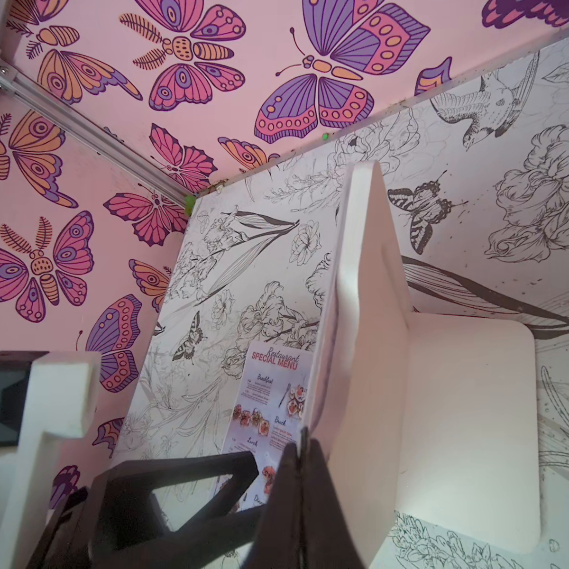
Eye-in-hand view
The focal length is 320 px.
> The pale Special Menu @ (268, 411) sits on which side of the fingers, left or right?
I'm going with left.
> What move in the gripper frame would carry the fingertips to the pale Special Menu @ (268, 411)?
The gripper should go 4.0 cm left, 21.9 cm down and 21.6 cm forward.
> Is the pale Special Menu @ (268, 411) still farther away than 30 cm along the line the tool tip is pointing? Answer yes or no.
no
